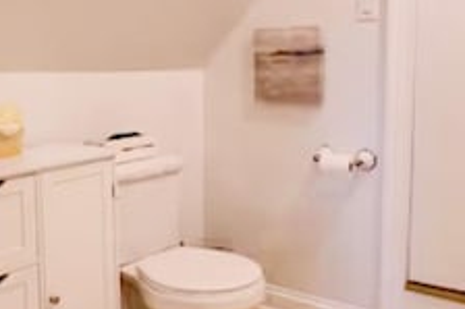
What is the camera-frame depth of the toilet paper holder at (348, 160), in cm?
224.0
